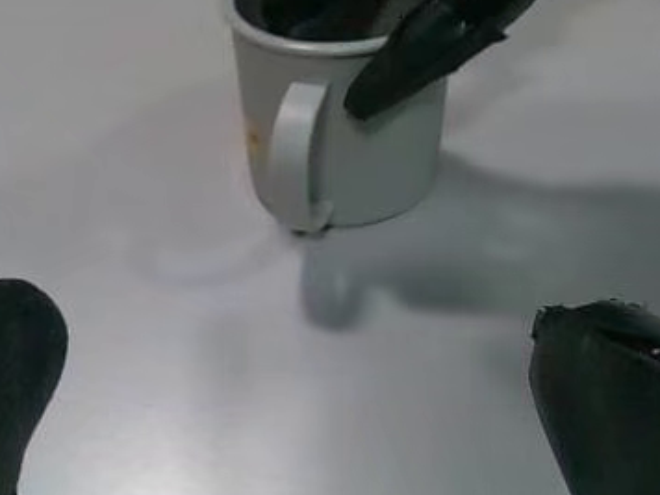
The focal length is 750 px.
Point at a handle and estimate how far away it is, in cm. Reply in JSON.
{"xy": [295, 125], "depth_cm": 25.8}
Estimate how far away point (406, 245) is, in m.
0.300
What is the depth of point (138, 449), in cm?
25.1
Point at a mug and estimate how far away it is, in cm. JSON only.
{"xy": [325, 171], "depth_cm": 28.3}
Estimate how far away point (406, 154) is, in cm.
28.3
